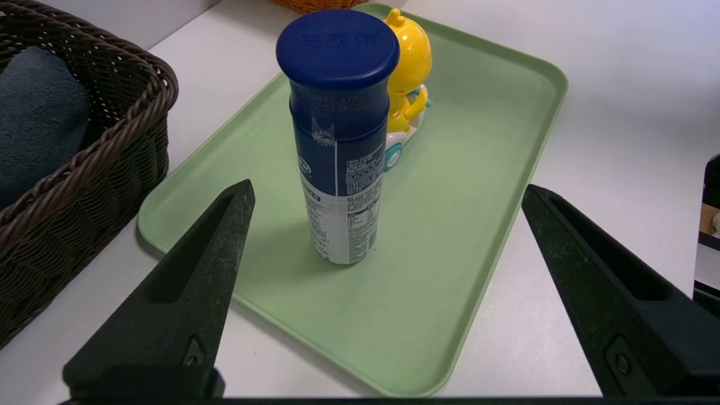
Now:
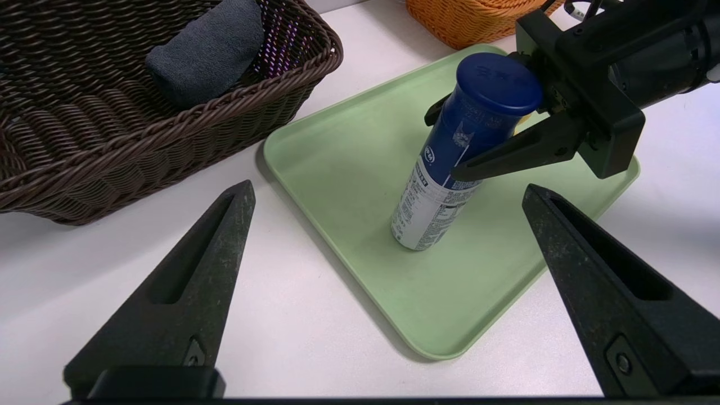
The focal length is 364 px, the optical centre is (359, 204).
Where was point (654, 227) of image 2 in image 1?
[603, 136]
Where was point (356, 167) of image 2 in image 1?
[260, 200]
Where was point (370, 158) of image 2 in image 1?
[273, 183]
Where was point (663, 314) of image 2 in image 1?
on the gripper
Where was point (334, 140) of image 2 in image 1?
[224, 179]
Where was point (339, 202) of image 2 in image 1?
[251, 251]
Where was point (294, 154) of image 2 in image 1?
[181, 214]
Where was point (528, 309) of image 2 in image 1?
[505, 286]
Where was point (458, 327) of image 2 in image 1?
[434, 344]
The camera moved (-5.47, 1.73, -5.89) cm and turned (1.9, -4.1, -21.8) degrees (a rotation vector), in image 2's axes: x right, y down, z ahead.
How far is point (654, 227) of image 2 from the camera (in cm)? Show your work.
Match in image 1: (603, 136)
Lens distortion: small
Without the rotation = (603, 136) rotated by (-1.9, 4.1, 21.8) degrees = (648, 250)
Disparity in y = 250 − 227 = 23 px
Pixels from centre = 250 − 204 = 46 px
Depth = (focal length × move down − pixels from centre × move ahead) ÷ disparity = (364 × 1.73 − 46 × (-5.89)) ÷ 23 = (629.72 − (-270.94)) ÷ 23 = 900.66 ÷ 23 = 39.2 cm
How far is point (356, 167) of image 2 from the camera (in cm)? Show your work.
Match in image 1: (260, 200)
Lens distortion: small
Without the rotation = (260, 200) rotated by (-1.9, 4.1, 21.8) degrees = (293, 181)
Disparity in x = 293 − 356 = -63 px
Pixels from centre = 293 − 359 = -66 px
Depth = (focal length × move right − pixels from centre × move ahead) ÷ disparity = (364 × (-5.47) − (-66) × (-5.89)) ÷ (-63) = (-1991.08 − 388.74) ÷ (-63) = -2379.82 ÷ (-63) = 37.8 cm
